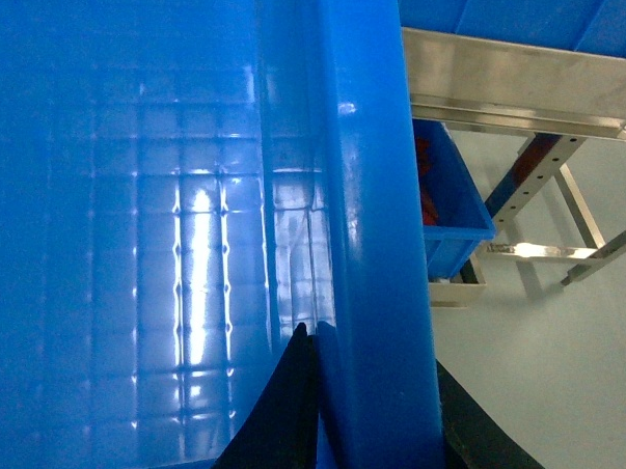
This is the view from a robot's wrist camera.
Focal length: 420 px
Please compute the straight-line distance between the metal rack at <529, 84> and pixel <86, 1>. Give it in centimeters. 42.2 cm
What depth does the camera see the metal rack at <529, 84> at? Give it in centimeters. 45.2 cm
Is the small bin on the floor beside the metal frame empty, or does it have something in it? It has something reddish in it.
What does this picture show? A close view of a large, shiny blue plastic surface with a grid of lines, with black gripper tips at the bottom and a metal frame and a blue bin on a grey floor behind it.
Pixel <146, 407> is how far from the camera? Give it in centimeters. 19.9 cm
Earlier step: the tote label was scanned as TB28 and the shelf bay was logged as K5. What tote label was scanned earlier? The tote label was TB28.
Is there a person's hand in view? No, there is no hand in view.
